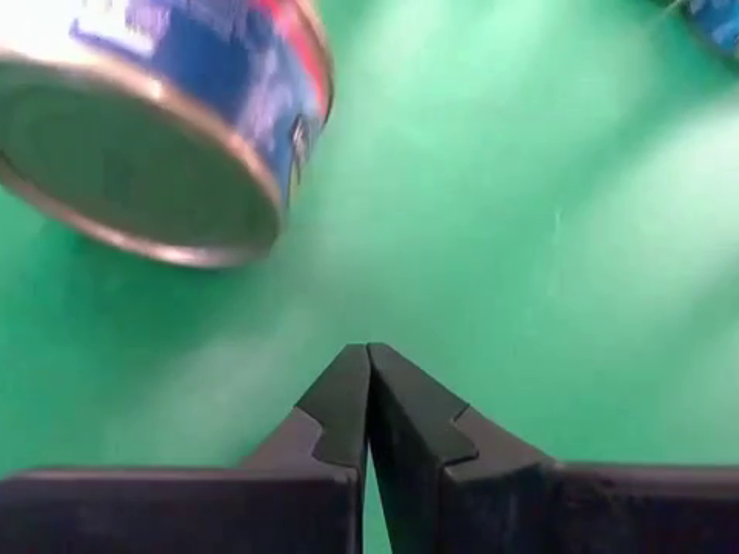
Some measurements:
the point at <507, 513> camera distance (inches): 1.7
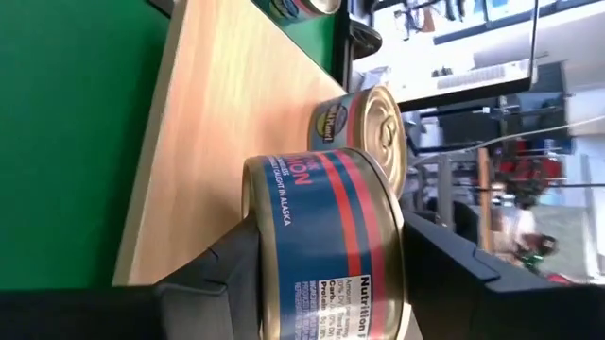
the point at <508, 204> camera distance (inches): 123.5
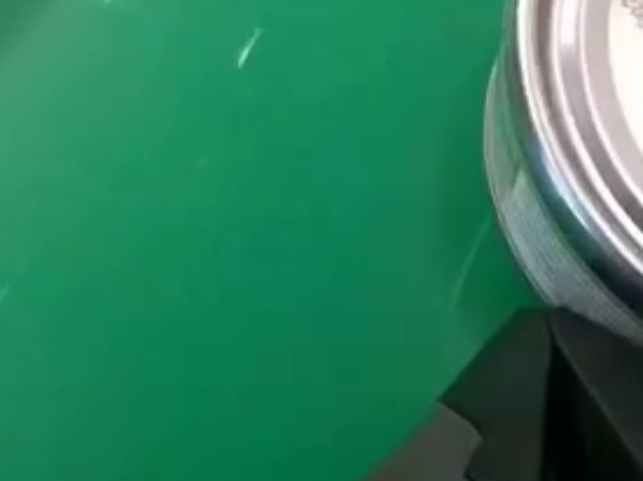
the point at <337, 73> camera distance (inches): 4.7
